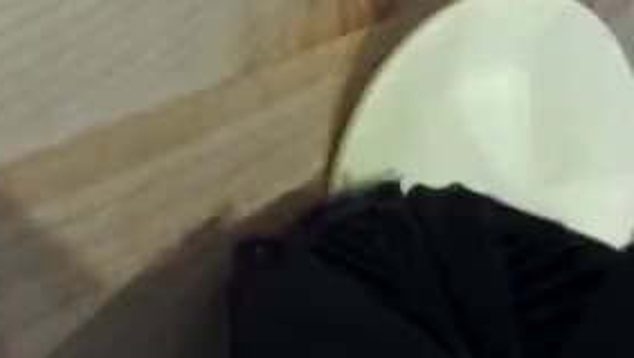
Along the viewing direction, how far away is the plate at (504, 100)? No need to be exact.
220 mm
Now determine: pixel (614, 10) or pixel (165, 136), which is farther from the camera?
Pixel (614, 10)
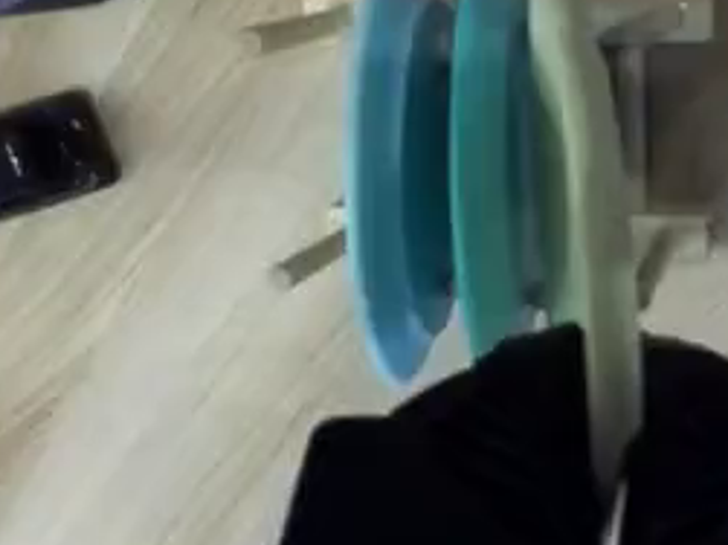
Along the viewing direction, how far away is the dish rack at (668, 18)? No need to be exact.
294 mm
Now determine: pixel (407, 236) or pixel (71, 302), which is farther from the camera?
Pixel (71, 302)
